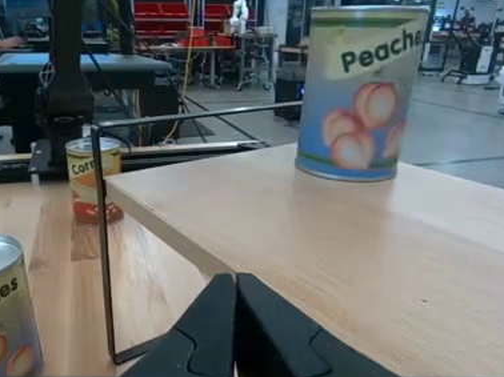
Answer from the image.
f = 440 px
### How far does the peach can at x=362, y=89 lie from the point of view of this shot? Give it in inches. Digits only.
9.5

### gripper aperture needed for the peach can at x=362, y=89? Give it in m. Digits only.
0.058

